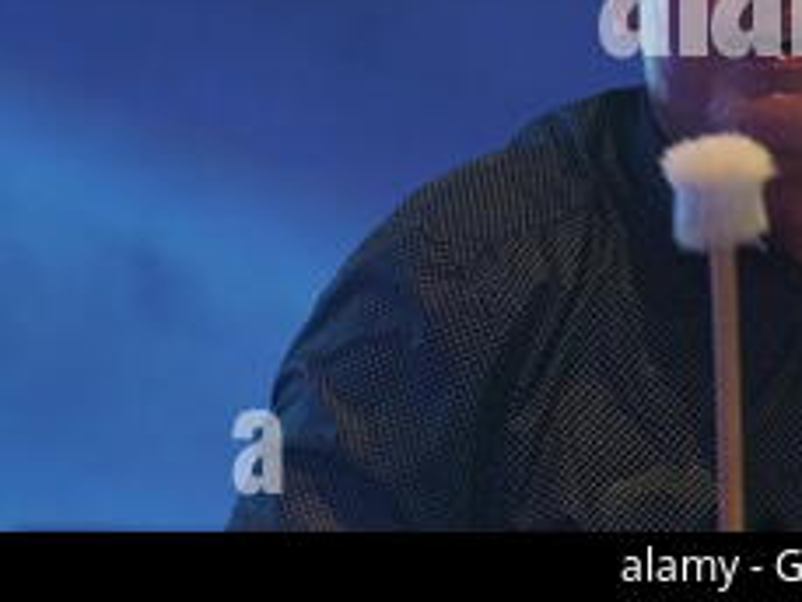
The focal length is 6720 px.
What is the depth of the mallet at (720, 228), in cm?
284.7
